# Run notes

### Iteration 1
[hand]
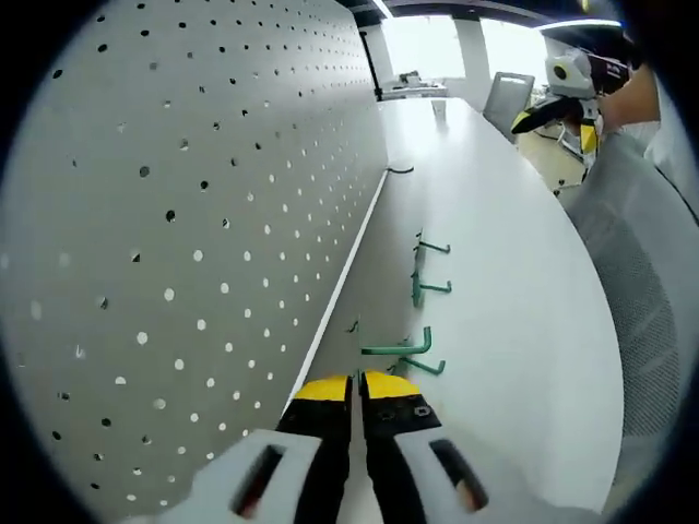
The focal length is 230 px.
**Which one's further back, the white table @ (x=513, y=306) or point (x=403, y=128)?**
point (x=403, y=128)

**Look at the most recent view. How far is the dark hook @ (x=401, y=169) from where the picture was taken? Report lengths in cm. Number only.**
46.0


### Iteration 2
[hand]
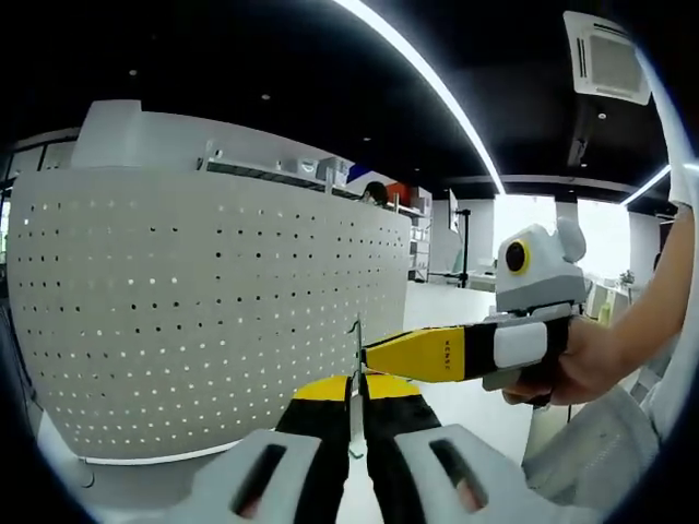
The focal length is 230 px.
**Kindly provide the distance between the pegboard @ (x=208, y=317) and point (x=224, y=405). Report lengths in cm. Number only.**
12.7

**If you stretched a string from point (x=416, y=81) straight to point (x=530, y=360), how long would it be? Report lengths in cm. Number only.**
276.1

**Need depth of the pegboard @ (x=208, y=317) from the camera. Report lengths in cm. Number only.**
21.7

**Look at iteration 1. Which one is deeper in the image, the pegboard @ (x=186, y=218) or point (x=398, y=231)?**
point (x=398, y=231)

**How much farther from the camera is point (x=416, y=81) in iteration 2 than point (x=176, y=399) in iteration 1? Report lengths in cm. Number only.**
175.0

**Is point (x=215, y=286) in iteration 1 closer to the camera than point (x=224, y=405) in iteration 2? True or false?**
True.

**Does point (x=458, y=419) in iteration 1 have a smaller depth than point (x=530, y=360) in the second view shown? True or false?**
False.

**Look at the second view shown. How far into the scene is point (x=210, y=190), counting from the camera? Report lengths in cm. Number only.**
20.4

